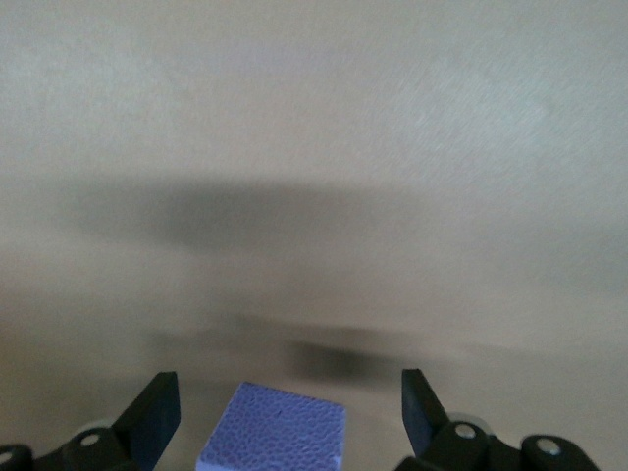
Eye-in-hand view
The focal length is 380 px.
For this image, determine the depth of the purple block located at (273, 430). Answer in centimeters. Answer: 18.2 centimeters.
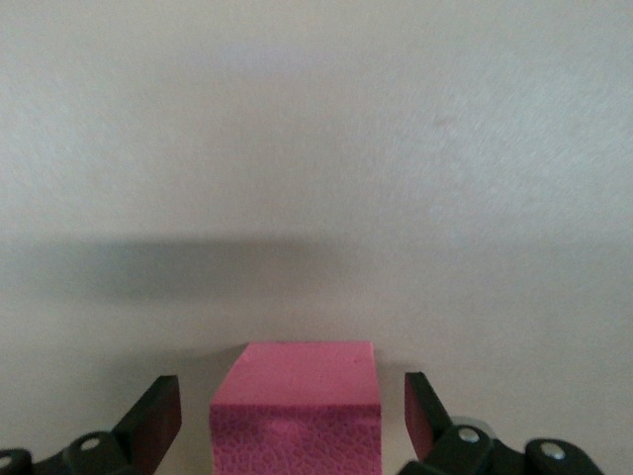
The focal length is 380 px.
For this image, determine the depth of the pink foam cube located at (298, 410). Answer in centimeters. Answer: 12.6 centimeters.
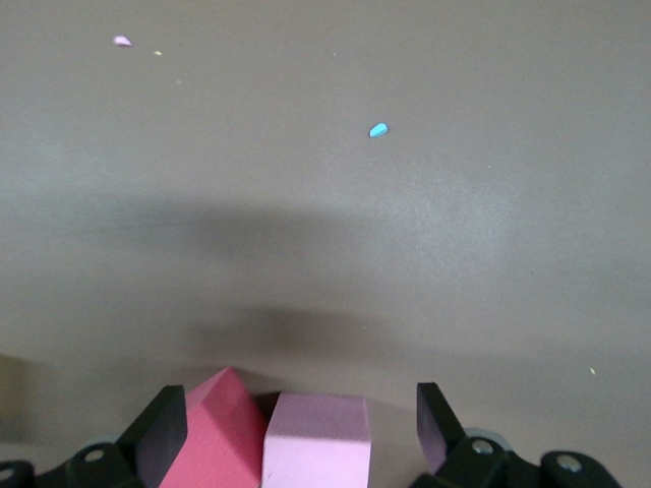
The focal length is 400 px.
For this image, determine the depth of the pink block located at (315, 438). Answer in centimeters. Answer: 22.5 centimeters.
